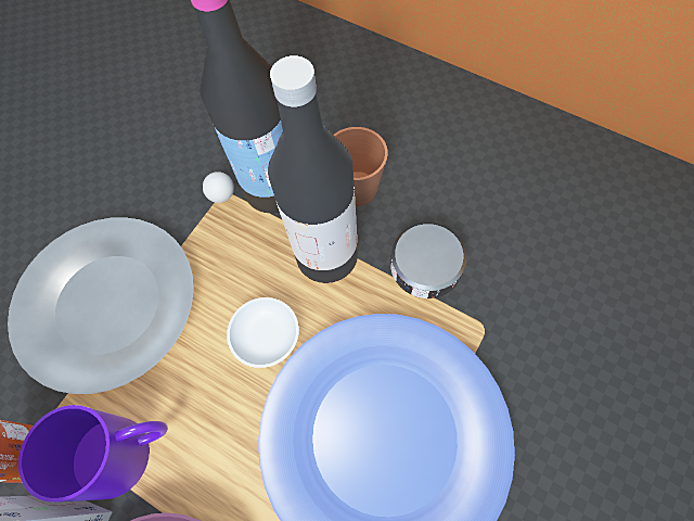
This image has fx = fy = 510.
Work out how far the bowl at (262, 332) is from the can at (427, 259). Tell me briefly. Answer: Straight line: 20.5 cm.
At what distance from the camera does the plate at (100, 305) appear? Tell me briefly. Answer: Close to 60.8 cm.
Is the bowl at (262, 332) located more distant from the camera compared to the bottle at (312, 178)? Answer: Yes
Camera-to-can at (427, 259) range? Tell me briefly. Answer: Roughly 57.9 cm.
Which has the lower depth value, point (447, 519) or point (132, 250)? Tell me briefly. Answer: Point (447, 519), by the look of it.
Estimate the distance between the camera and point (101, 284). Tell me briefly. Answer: Roughly 61.8 cm from the viewpoint.
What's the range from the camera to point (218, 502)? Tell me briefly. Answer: 52.1 cm.
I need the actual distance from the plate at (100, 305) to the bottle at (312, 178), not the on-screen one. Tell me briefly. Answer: Best guess: 34.4 cm.
